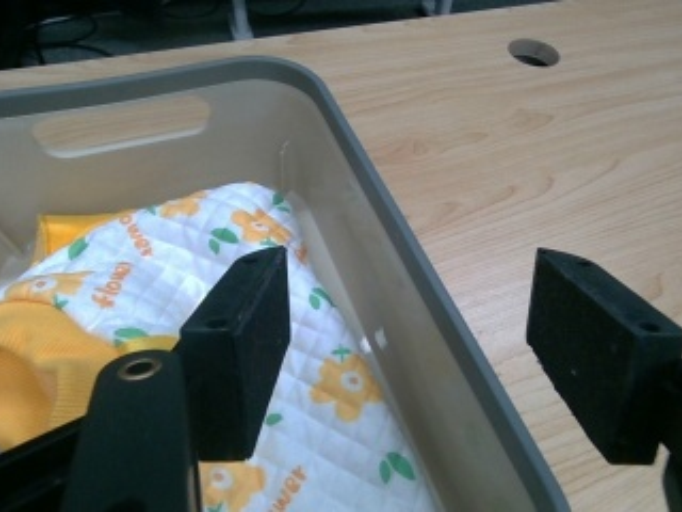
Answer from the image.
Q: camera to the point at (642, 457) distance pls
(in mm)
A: Roughly 70 millimetres
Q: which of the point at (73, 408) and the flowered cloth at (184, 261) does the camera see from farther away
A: The flowered cloth at (184, 261)
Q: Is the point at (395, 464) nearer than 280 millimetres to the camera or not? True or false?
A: True
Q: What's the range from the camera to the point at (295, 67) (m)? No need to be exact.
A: Roughly 0.24 metres
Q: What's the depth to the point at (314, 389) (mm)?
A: Roughly 193 millimetres
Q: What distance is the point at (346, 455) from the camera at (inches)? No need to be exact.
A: Roughly 7 inches
